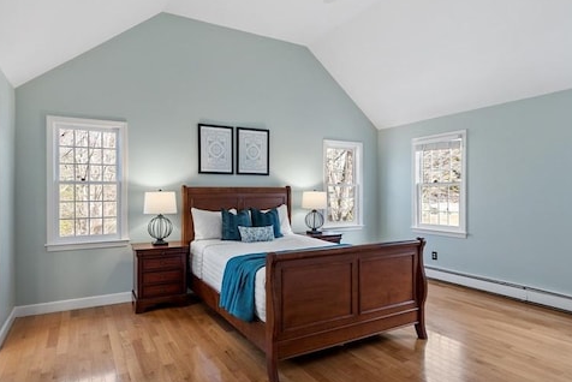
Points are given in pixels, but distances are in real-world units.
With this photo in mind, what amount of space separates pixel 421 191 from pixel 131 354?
15.7ft

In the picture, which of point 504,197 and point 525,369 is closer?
point 525,369

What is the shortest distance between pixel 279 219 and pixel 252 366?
7.59 ft

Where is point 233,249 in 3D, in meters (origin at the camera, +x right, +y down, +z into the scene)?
(-0.55, 0.60, 3.61)

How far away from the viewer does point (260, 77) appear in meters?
5.11

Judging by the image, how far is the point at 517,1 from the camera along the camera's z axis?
141 inches

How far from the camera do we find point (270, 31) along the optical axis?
501 cm

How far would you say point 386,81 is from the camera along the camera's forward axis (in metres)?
5.45

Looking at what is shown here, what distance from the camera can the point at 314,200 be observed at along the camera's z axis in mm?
5240

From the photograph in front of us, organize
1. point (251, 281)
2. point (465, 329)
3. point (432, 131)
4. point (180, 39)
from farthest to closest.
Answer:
1. point (432, 131)
2. point (180, 39)
3. point (465, 329)
4. point (251, 281)

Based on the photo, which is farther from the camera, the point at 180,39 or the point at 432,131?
the point at 432,131

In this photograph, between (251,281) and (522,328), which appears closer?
(251,281)

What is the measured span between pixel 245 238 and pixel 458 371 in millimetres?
2364

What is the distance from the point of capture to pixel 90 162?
3958 millimetres

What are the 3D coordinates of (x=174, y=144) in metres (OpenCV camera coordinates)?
(-1.45, -0.60, 4.40)

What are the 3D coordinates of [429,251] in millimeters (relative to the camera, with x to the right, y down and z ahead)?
(2210, 937, 5708)

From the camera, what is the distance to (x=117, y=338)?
3130 mm

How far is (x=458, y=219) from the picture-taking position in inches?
211

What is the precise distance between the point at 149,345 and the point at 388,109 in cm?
495

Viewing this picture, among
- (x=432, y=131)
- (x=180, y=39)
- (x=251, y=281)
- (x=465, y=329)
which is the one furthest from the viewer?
(x=432, y=131)

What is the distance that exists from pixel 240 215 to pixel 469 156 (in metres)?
3.34

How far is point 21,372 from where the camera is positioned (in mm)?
2472

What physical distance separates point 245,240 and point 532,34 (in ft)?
12.3
